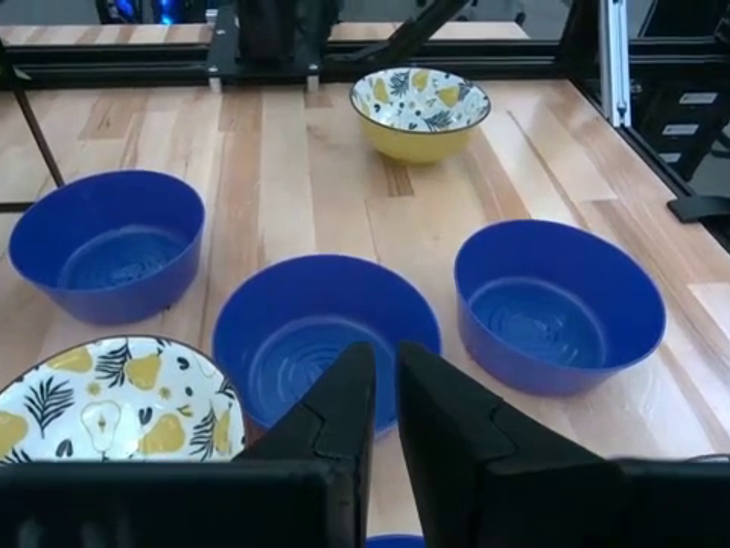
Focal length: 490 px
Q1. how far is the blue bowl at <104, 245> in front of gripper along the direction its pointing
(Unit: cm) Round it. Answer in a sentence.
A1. Along the gripper's pointing direction, the blue bowl at <104, 245> lies ahead of the fingertips by 27 cm.

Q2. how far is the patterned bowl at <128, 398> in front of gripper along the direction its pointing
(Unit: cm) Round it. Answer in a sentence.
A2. Along the gripper's pointing direction, the patterned bowl at <128, 398> lies ahead of the fingertips by 13 cm.

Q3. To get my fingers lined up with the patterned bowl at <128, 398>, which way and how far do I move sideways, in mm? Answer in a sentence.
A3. Lining my fingers up with the patterned bowl at <128, 398> takes a sideways move of 125 mm to the left.

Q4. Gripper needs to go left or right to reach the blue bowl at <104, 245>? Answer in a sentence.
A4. To grasp the blue bowl at <104, 245>, the jaws have to slide left.

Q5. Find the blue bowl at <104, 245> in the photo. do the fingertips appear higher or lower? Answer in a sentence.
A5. The fingertips are lower in the photo.

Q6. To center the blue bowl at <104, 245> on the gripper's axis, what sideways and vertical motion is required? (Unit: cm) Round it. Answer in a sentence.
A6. Move the gripper 20 cm to the left and 5 cm down.

